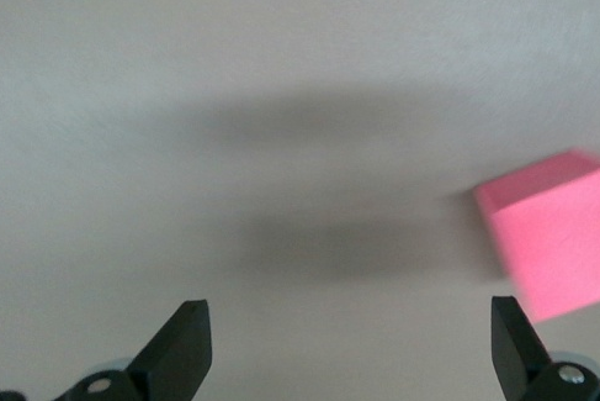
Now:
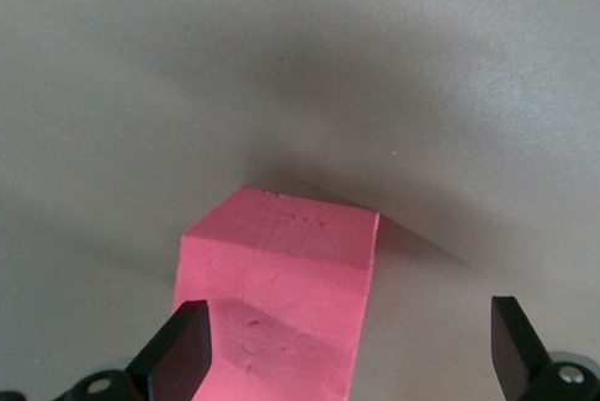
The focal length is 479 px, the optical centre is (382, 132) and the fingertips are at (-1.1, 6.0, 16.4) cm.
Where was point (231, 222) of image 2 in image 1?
[504, 194]
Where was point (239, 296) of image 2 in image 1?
[545, 229]
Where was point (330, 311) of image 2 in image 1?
out of view
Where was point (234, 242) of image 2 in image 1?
[523, 200]
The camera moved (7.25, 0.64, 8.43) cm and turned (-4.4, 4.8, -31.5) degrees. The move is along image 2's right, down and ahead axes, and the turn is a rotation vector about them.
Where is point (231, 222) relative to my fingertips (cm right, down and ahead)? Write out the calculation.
Same point in image 1: (504, 194)
Lens distortion: small
Without the rotation = (504, 194) rotated by (4.4, -4.8, 31.5) degrees = (424, 201)
Disparity in x = 424 - 231 = 193 px
Pixels from centre = 424 - 382 = 42 px
Depth = (focal length * move right - pixels from centre * move ahead) / disparity = (479 * 7.25 - 42 * 8.43) / 193 = (3472.75 - 354.06) / 193 = 3118.69 / 193 = 16.2 cm
Right of the camera = (x - centre x) * depth / focal length = (231 - 382) * 16.2 / 479 = -5.1 cm
Down from the camera = (y - centre y) * depth / focal length = (222 - 132) * 16.2 / 479 = 3.0 cm
From the fingertips = (right, down, depth) - fingertips = (-5.1, 3.0, 16.2) - (-1.1, 6.0, 16.4) = (-4.0, -3.0, -0.2) cm
Would the fingertips close on that exact spot? no
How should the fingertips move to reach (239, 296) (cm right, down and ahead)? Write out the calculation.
Same point in image 1: (545, 229)
Lens distortion: small
Without the rotation = (545, 229) rotated by (4.4, -4.8, 31.5) degrees = (439, 249)
Disparity in x = 439 - 239 = 200 px
Pixels from centre = 439 - 382 = 57 px
Depth = (focal length * move right - pixels from centre * move ahead) / disparity = (479 * 7.25 - 57 * 8.43) / 200 = (3472.75 - 480.51) / 200 = 2992.24 / 200 = 15.0 cm
Right of the camera = (x - centre x) * depth / focal length = (239 - 382) * 15.0 / 479 = -4.5 cm
Down from the camera = (y - centre y) * depth / focal length = (296 - 132) * 15.0 / 479 = 5.1 cm
From the fingertips = (right, down, depth) - fingertips = (-4.5, 5.1, 15.0) - (-1.1, 6.0, 16.4) = (-3.4, -0.9, -1.4) cm
Would the fingertips close on that exact spot? maybe
